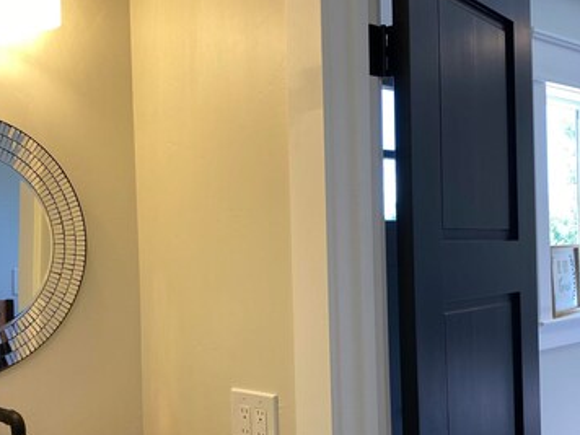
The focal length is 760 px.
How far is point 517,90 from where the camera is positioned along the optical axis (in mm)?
1679

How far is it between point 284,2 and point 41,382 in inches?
35.8

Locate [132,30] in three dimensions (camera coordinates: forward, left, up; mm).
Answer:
(1729, 355, 421)

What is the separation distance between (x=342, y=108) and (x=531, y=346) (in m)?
0.78

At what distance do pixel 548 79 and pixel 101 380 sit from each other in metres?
2.02

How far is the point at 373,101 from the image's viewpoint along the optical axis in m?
1.32

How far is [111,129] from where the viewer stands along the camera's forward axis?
1.69m

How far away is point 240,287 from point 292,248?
0.58ft

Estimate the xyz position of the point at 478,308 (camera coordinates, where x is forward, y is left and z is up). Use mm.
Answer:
(1499, -371, -181)

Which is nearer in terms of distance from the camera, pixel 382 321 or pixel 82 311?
pixel 382 321

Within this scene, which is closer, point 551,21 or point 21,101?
point 21,101

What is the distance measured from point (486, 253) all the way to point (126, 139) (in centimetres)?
82

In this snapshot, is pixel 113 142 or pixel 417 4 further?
pixel 113 142

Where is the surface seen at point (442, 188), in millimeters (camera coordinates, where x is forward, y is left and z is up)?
(1377, -273, 52)

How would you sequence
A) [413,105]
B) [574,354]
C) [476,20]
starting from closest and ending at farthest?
[413,105]
[476,20]
[574,354]

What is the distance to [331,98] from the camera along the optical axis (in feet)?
4.12

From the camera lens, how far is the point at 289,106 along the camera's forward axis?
1310 mm

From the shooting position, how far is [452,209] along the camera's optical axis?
1.41 metres

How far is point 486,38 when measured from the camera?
62.6 inches

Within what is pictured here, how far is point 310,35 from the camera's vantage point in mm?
1268

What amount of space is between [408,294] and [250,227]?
1.06 ft

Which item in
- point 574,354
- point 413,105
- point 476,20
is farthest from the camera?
point 574,354

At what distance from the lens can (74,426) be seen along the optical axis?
5.25 ft
